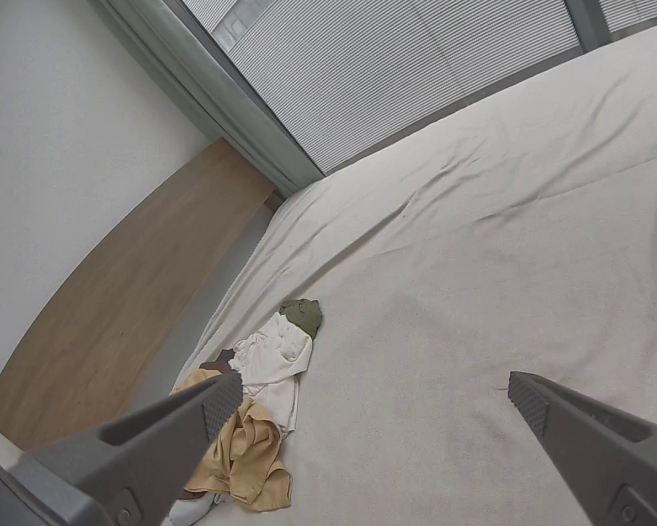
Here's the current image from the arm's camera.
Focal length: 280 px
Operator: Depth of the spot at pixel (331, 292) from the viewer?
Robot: 25.5 in
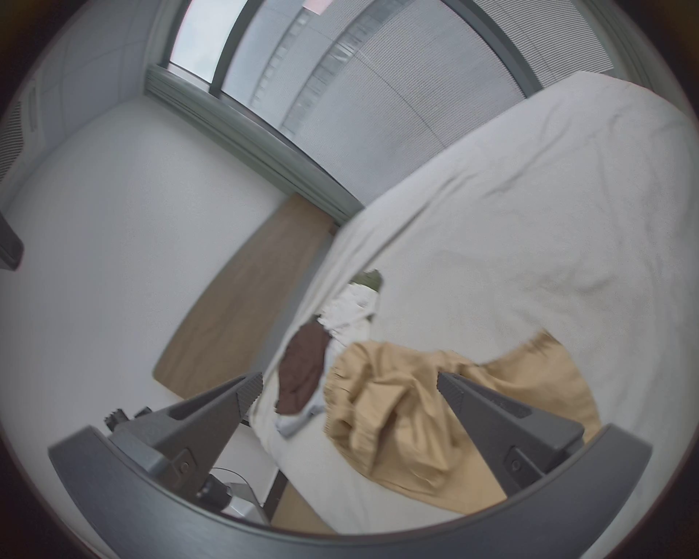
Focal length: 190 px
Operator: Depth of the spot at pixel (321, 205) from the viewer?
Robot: 54.4 in
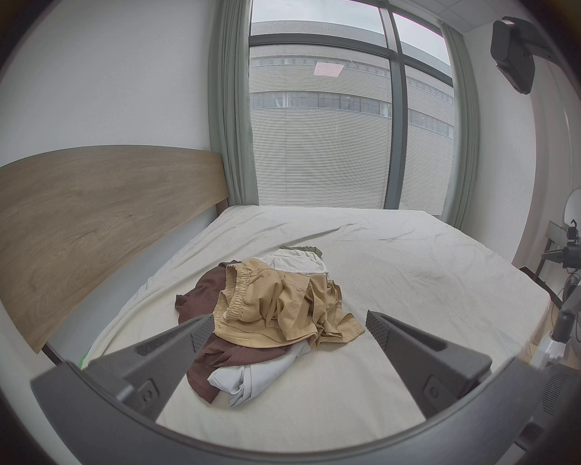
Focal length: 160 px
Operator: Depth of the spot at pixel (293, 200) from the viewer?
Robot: 59.6 in
